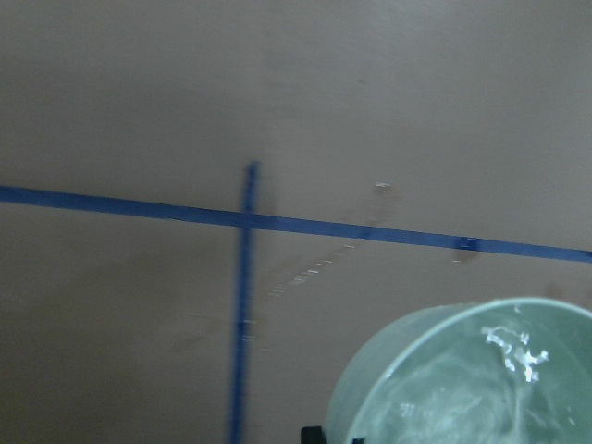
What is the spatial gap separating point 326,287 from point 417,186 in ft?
0.341

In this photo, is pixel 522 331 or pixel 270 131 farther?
pixel 270 131

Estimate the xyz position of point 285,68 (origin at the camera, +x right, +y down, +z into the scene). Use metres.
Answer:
(-0.008, -0.109, 0.300)

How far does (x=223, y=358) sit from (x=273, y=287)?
0.193 feet

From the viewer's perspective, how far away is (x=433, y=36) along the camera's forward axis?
32.9 cm

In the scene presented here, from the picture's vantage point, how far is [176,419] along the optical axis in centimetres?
28.8

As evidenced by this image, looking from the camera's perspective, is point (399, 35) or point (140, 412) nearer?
point (140, 412)

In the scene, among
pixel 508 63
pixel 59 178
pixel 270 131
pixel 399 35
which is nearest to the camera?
pixel 59 178

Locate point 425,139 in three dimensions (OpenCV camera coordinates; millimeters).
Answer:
(98, -65, 329)

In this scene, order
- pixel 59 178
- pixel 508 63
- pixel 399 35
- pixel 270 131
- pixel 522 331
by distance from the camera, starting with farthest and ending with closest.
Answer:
pixel 508 63 > pixel 399 35 > pixel 270 131 > pixel 59 178 > pixel 522 331

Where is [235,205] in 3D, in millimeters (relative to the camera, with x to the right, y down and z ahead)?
(-42, -13, 294)

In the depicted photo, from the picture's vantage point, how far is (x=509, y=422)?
0.191 m

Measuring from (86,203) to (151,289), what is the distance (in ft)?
0.221

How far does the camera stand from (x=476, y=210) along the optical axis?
0.342 metres

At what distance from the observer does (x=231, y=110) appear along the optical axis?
0.957 ft

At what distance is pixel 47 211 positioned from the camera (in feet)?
0.871

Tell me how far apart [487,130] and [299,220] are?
0.559ft

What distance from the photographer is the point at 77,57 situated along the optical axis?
26.7 cm

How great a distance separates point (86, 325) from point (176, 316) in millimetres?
55

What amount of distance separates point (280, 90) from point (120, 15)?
0.365ft

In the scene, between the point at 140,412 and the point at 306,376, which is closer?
the point at 140,412

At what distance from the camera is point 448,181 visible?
1.099 feet

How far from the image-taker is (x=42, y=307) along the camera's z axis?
266 millimetres
